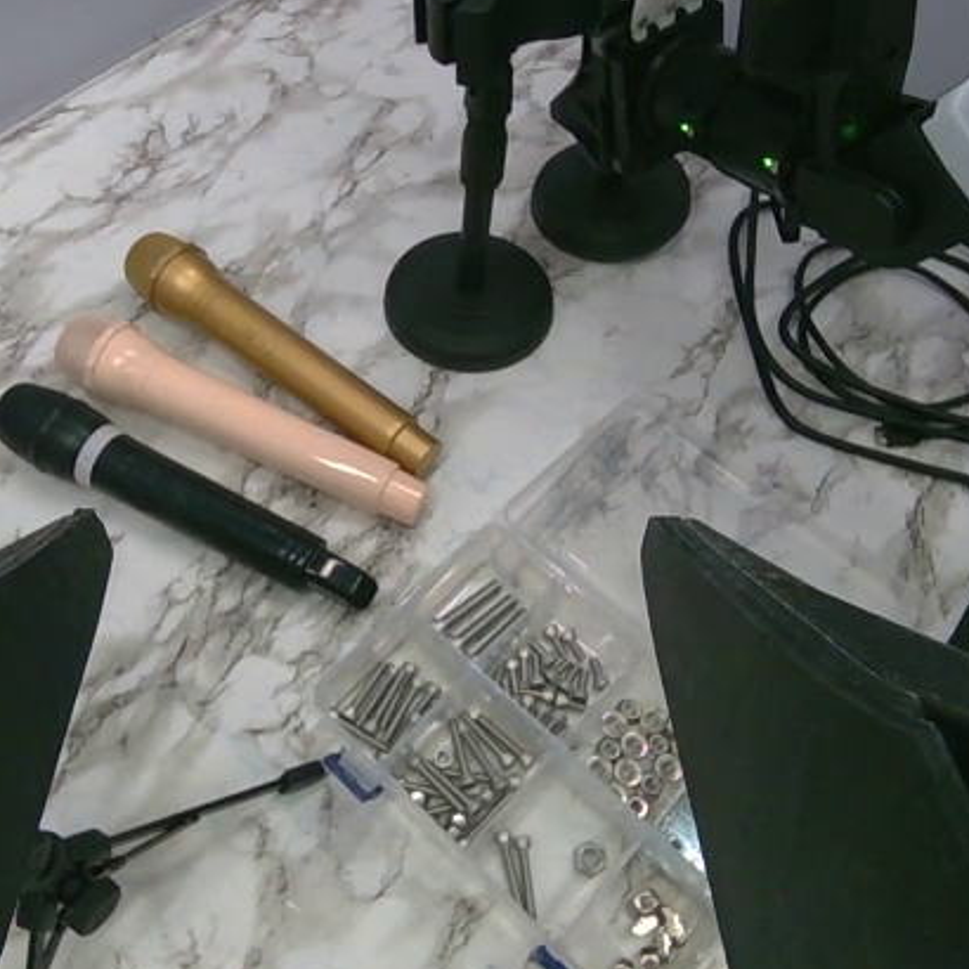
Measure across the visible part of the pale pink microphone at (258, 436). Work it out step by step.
Actual span ≈ 23.4 cm
Opposite edges: (61, 333), (417, 519)
Apparent span = sqrt((417 - 61)^2 + (519 - 333)^2) = 402 px
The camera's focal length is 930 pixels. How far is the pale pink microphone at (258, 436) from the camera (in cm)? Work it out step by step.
Depth = focal length * actual span / apparent span = 930 * 23.4 / 402 = 54.1 cm
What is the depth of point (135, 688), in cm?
46.6
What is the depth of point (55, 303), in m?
0.604
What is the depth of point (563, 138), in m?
0.706
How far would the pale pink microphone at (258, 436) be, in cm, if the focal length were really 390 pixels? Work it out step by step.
Depth = focal length * actual span / apparent span = 390 * 23.4 / 402 = 22.7 cm
